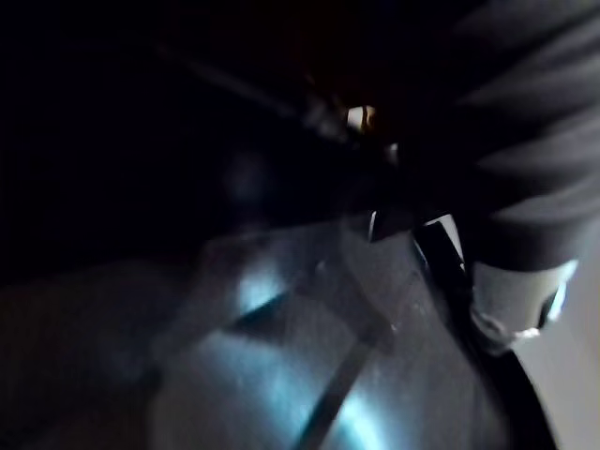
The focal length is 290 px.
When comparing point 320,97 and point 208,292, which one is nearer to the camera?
point 208,292

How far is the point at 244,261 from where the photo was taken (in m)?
0.070

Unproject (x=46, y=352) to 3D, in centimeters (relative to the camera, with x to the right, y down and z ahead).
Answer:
(-4.2, 1.8, 4.7)

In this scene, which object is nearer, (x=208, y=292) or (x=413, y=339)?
(x=208, y=292)

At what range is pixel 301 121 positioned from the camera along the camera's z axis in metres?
0.084

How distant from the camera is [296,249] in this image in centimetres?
7.8

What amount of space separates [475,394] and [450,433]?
2.2cm

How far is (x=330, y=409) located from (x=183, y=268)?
0.044m

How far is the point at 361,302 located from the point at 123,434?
6.2cm

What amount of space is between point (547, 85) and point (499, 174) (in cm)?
2.1

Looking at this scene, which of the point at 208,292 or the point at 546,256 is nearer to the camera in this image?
the point at 208,292

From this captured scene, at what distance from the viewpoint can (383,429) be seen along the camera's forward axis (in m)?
0.077

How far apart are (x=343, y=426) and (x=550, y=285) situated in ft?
0.253

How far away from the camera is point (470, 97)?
7.0 centimetres

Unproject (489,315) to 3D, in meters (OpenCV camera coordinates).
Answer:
(0.061, 0.025, 0.098)

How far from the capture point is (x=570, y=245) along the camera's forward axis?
8.4cm

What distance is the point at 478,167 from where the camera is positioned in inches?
3.11

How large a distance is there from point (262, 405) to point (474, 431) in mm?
76

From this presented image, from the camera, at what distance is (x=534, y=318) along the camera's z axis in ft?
0.312

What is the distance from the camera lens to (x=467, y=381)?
0.103 metres

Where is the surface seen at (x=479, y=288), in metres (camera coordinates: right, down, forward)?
(0.061, 0.017, 0.105)
